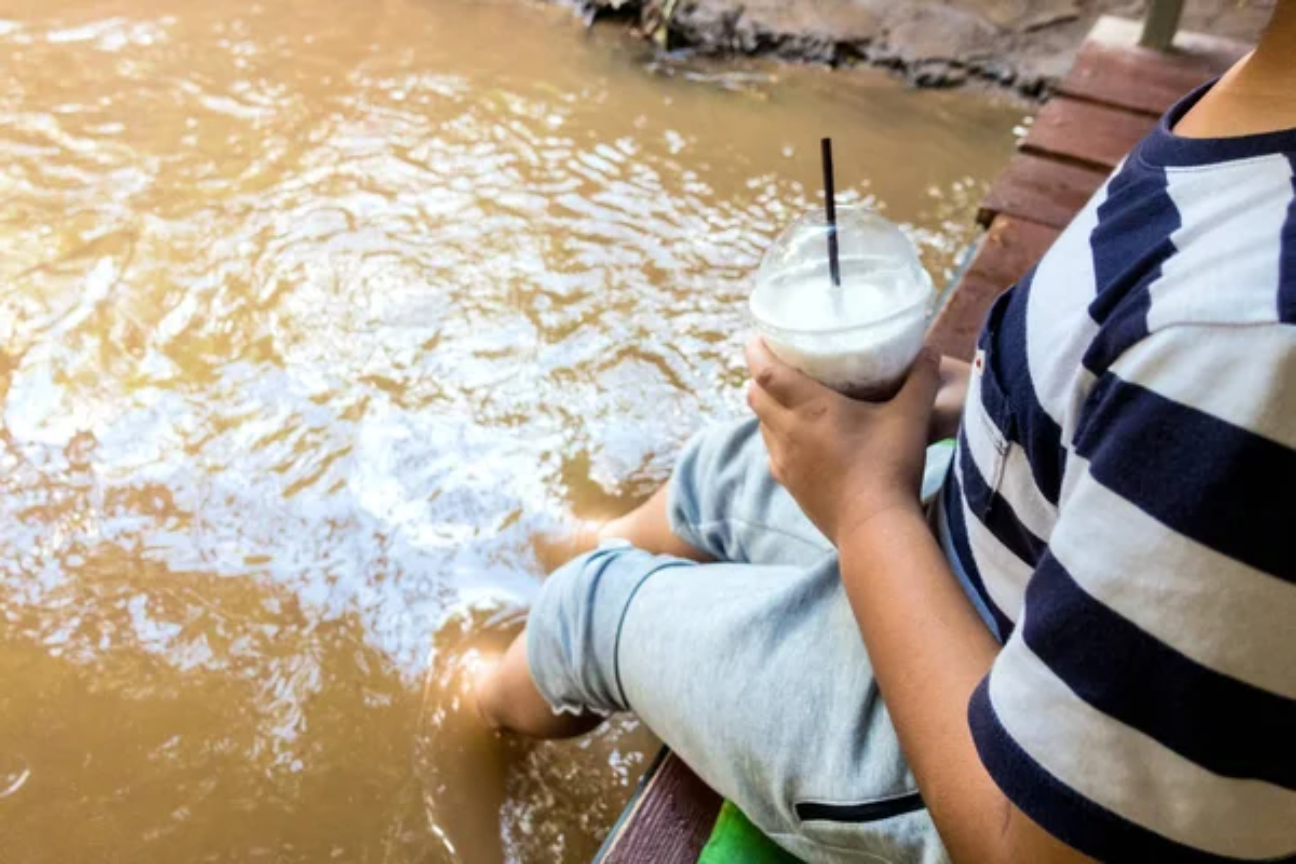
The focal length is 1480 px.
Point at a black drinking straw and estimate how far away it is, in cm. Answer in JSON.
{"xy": [830, 212], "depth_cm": 79.0}
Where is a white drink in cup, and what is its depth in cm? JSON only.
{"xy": [847, 312], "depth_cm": 77.0}
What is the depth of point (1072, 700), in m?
0.63
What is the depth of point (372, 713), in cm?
112.6
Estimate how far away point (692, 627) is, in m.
0.82
